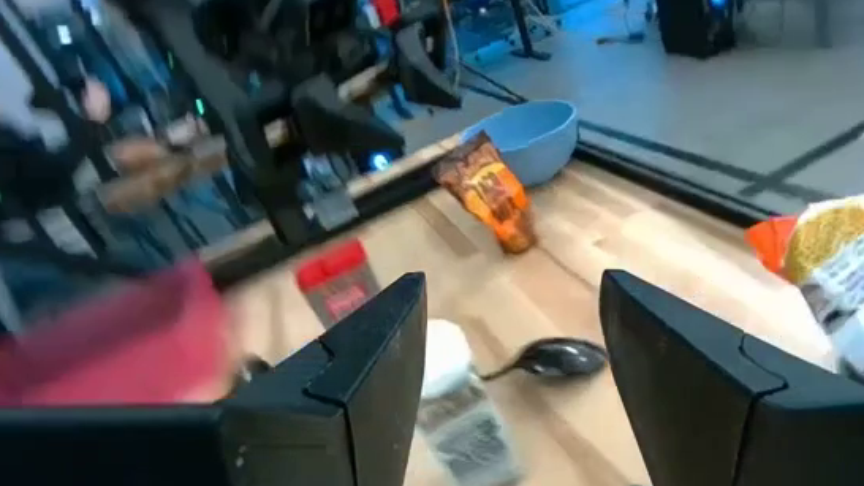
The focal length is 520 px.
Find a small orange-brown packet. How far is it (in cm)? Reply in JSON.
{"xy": [491, 190], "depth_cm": 51.5}
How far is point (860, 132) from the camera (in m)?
2.08
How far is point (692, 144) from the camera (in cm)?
243.7
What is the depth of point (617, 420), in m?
0.33
